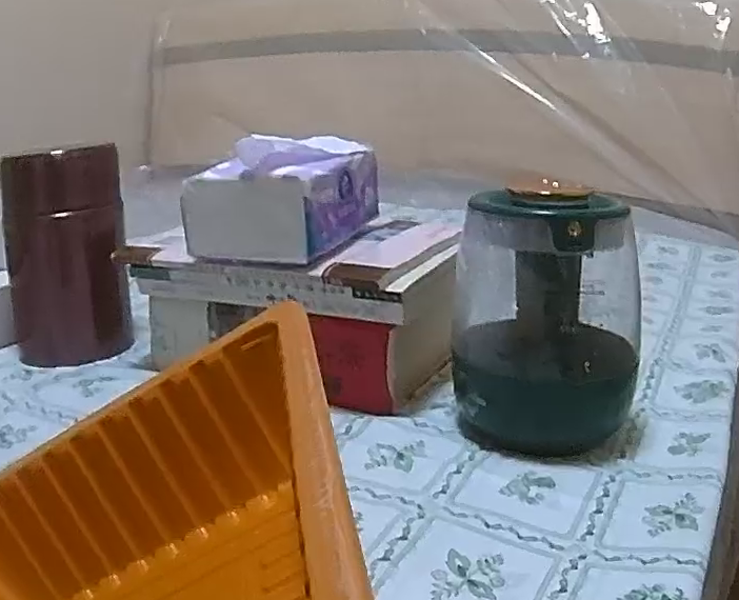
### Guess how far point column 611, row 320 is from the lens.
Approximately 45.9 cm.

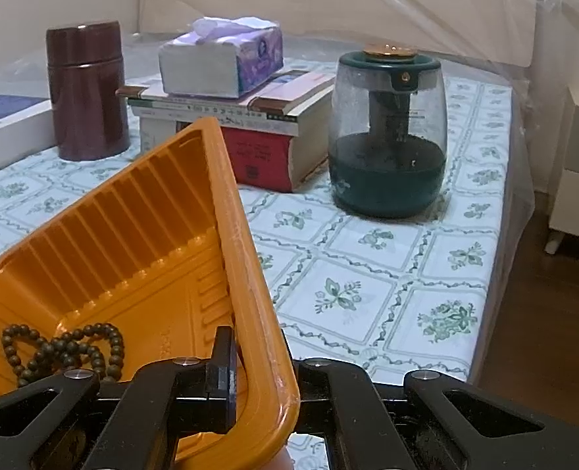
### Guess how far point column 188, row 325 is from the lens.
Approximately 24.0 cm.

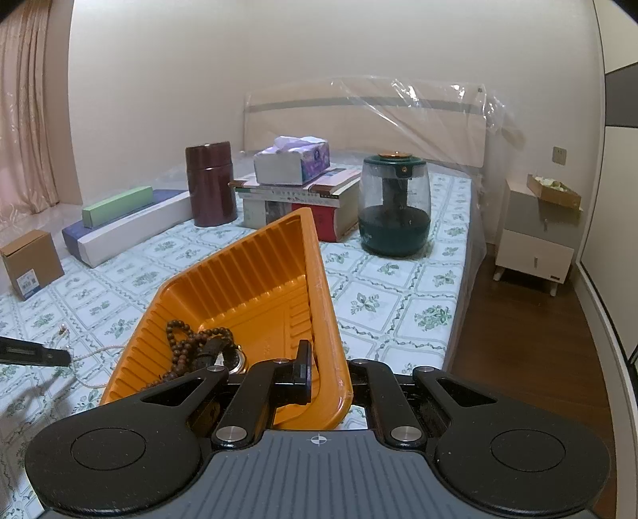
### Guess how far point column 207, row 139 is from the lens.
Approximately 163.2 cm.

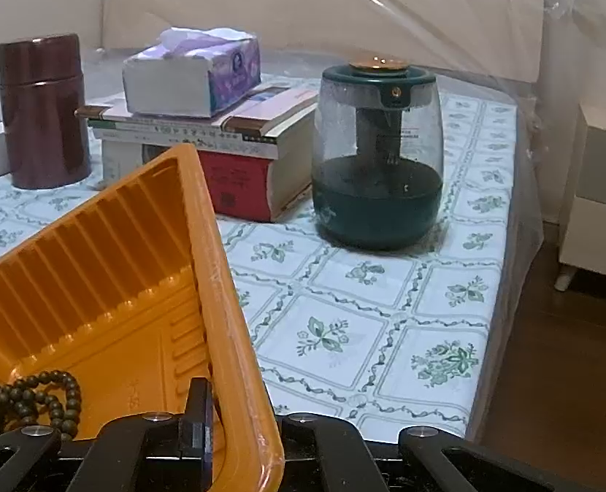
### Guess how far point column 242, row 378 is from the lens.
Approximately 11.0 cm.

